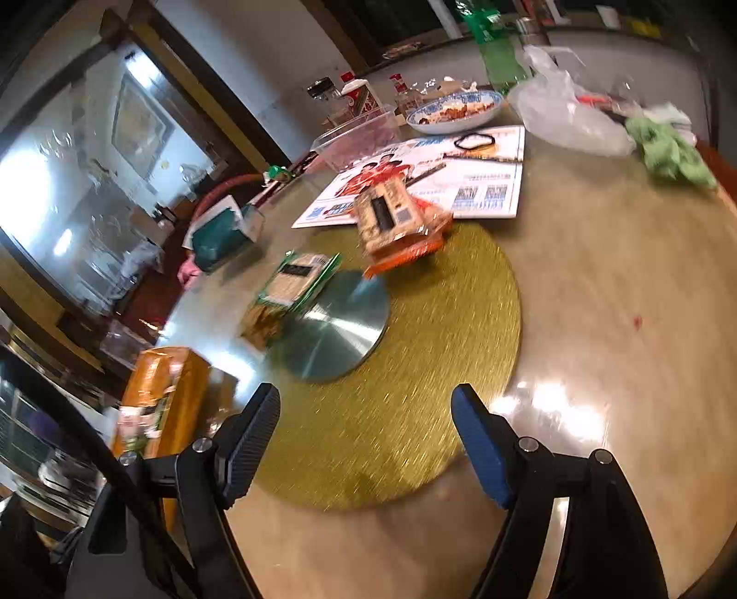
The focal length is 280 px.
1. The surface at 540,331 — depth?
179 millimeters.
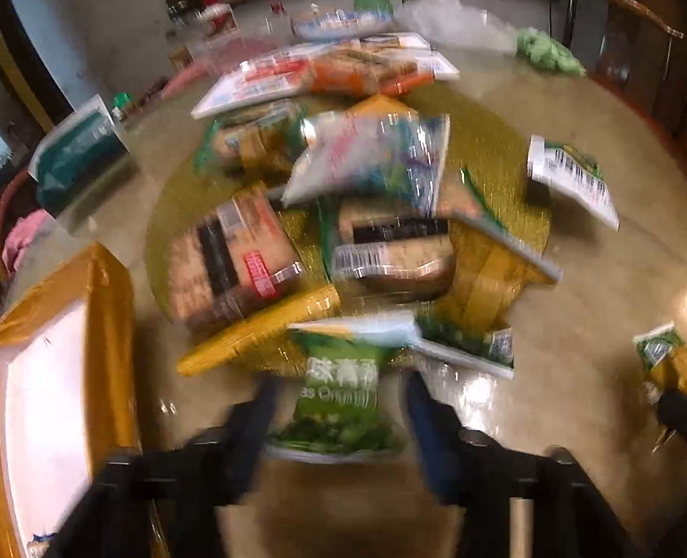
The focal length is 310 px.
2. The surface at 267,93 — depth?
297 millimeters.
